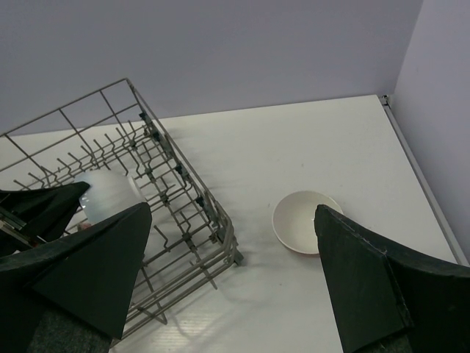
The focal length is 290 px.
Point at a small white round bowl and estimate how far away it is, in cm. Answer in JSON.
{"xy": [294, 213], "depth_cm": 52.6}
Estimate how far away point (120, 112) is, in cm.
68.0
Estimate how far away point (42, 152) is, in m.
0.741
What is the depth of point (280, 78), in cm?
67.3
